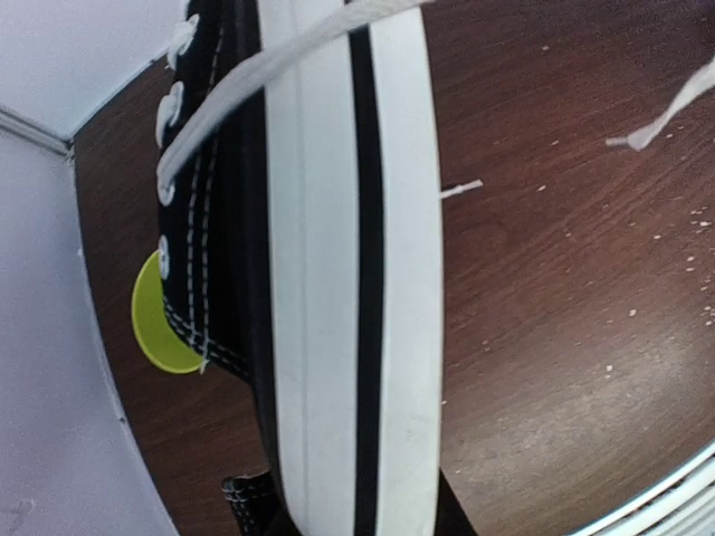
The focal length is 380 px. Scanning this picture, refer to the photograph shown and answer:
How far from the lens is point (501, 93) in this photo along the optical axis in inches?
12.11

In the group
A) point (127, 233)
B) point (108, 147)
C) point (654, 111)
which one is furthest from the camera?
point (108, 147)

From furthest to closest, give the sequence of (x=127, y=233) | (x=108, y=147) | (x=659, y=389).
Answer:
(x=108, y=147)
(x=127, y=233)
(x=659, y=389)

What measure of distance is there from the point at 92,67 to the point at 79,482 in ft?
1.77

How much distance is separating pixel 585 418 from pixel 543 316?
0.10 metres

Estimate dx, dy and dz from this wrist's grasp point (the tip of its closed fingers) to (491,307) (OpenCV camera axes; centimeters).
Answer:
(9.8, -3.0, 19.6)

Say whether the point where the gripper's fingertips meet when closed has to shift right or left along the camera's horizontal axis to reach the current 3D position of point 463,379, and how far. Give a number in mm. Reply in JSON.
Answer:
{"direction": "right", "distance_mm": 76}

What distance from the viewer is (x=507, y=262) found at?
29.1cm

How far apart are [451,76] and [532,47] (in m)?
0.10

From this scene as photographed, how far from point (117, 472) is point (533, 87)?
0.60m

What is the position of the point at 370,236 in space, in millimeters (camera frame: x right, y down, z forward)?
(0, -5, 44)

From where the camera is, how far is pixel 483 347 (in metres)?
0.29

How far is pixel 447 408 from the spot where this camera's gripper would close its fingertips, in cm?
21.0

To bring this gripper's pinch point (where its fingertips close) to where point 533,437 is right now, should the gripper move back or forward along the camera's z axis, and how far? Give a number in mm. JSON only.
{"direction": "forward", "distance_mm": 176}

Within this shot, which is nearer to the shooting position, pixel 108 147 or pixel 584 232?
pixel 584 232

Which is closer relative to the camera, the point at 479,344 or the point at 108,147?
the point at 479,344

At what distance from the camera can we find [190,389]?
33.7 cm

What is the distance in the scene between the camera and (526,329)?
0.923ft

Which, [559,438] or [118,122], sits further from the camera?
[118,122]

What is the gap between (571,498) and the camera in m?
0.25

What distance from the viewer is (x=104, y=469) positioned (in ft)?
1.05

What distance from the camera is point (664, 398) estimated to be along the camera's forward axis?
0.808 ft

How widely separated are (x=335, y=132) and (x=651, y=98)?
1.333 ft

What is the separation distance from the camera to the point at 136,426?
1.141 feet

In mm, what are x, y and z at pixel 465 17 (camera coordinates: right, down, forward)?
(104, -279, 325)

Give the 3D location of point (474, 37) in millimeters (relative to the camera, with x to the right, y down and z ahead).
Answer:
(109, -247, 320)
